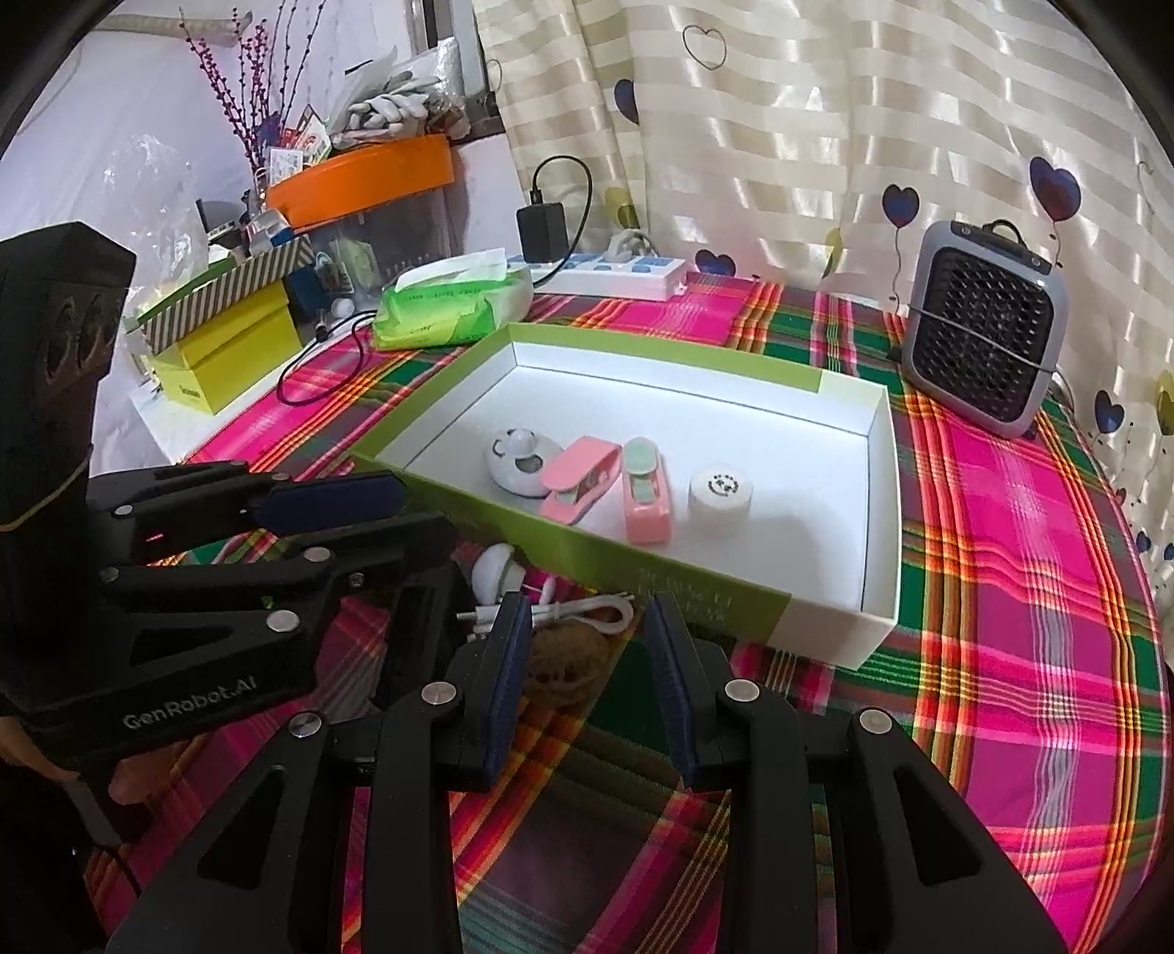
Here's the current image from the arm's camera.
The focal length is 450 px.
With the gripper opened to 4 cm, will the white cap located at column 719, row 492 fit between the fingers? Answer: yes
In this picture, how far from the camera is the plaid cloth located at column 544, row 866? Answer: That's 10.1 cm.
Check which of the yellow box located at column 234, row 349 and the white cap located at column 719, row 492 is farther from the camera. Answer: The yellow box lies farther out.
